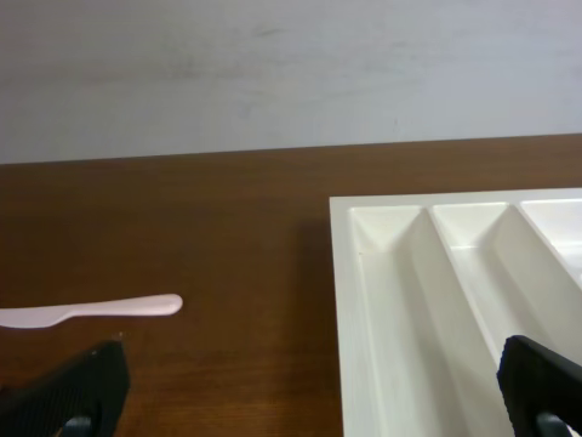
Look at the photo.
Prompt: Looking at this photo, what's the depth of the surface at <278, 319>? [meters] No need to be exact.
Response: 0.33 meters.

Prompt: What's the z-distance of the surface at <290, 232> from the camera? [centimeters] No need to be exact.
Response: 43 centimeters.

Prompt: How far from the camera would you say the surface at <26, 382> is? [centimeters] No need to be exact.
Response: 30 centimeters.

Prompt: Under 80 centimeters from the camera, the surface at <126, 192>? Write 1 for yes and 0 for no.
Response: 1

